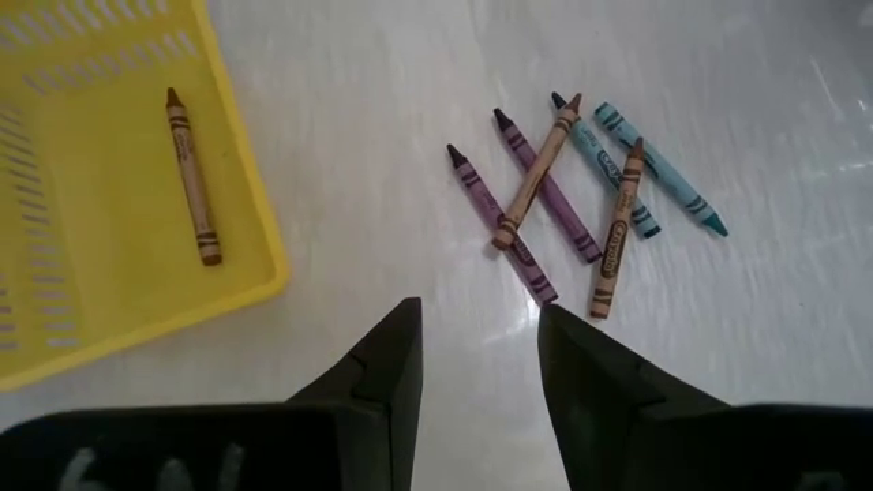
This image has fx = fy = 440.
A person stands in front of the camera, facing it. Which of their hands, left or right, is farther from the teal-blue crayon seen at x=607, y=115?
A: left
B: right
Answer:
B
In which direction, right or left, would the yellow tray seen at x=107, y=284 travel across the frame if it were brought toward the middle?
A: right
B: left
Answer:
A
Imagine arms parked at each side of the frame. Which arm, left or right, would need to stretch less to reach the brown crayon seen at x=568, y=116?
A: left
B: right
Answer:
B
